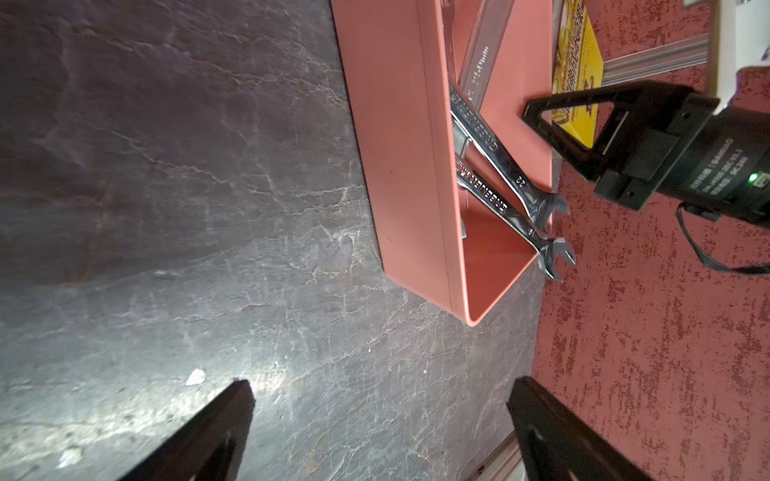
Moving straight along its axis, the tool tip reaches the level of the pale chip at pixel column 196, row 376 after 3.7 cm.
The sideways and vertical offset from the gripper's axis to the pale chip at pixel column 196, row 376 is 10.1 cm to the left and 4.0 cm down.
